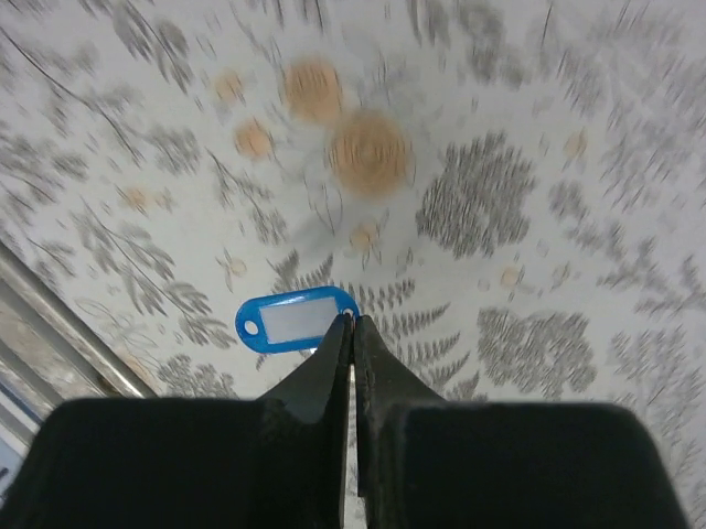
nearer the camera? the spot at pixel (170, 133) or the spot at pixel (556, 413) the spot at pixel (556, 413)
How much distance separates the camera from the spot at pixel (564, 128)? 20.9cm
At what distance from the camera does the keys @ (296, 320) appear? 16.1cm
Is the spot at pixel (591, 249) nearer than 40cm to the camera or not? yes
